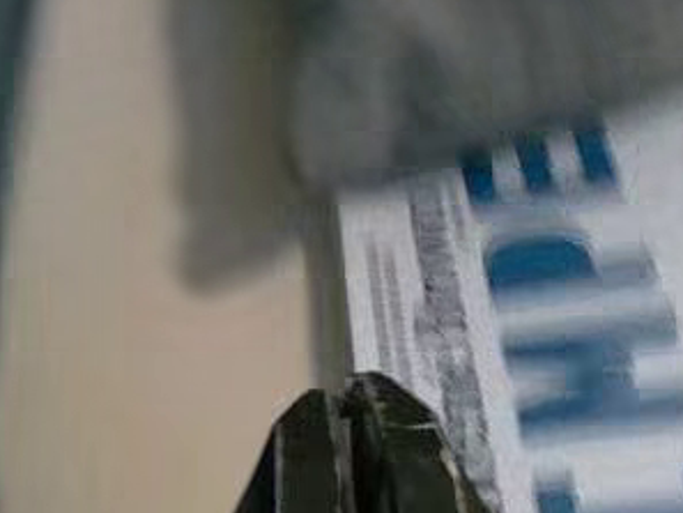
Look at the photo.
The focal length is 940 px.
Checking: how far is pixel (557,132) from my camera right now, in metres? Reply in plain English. Looking through the camera, pixel (557,132) is about 0.253 metres away.
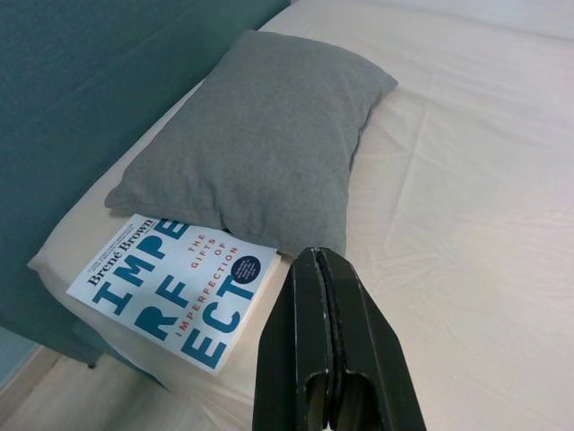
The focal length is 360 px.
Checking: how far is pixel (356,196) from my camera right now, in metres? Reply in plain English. Looking through the camera, pixel (356,196) is about 0.470 metres away.
